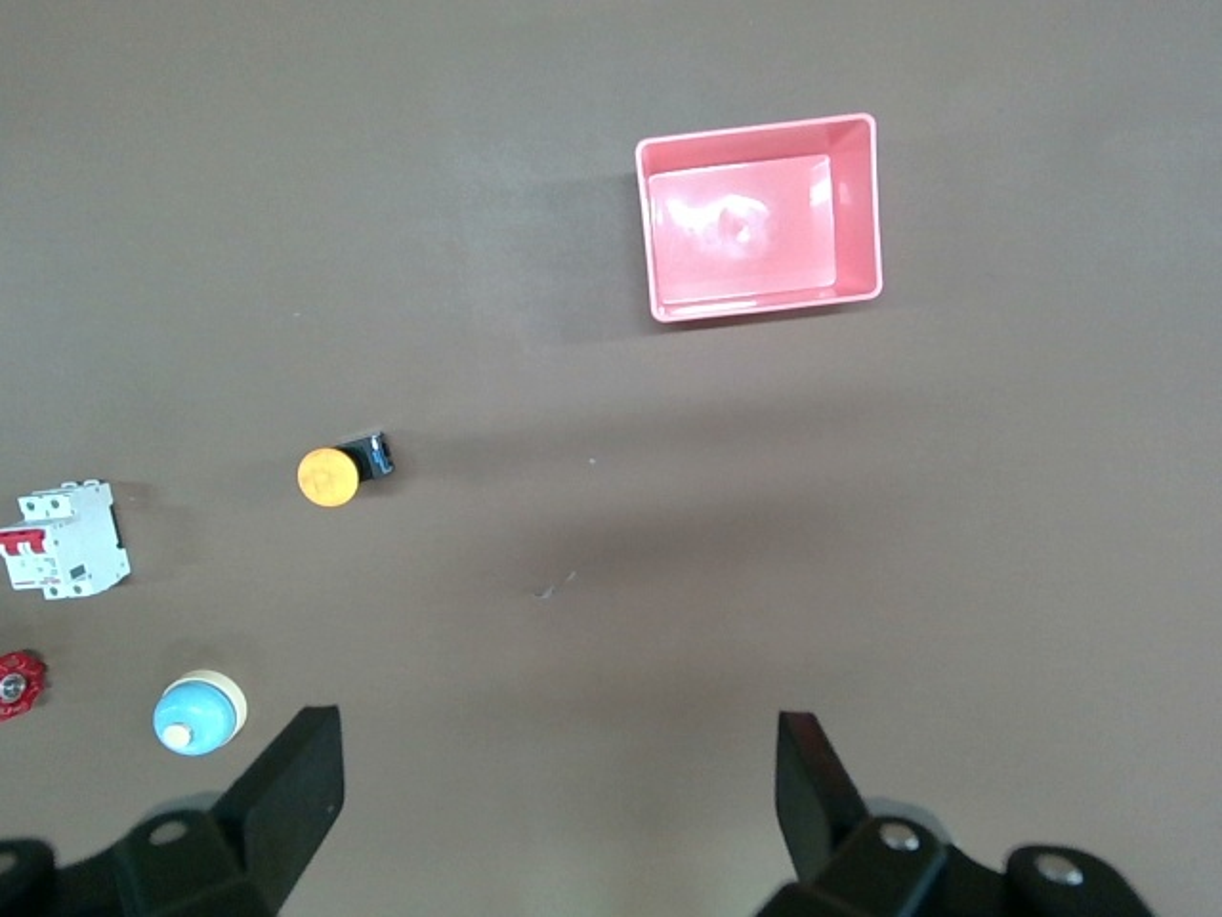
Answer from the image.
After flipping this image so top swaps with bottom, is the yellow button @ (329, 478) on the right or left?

left

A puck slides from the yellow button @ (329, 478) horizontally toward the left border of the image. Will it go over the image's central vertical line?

no

